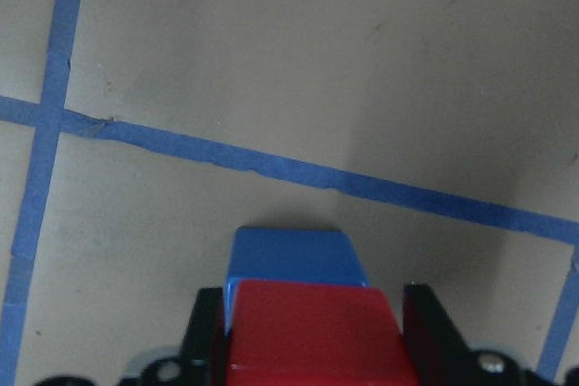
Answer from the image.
left shift needed to align gripper with the blue block near (x=264, y=254)? (yes/no)
yes

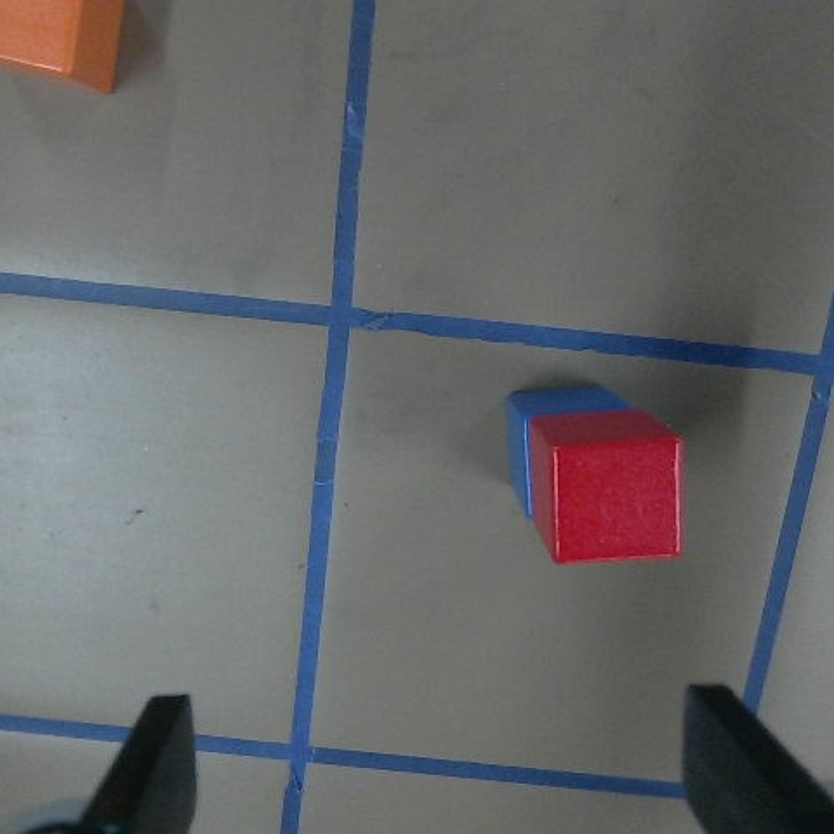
left shift needed to align gripper with the blue block near (x=565, y=400)? (yes/no)
no

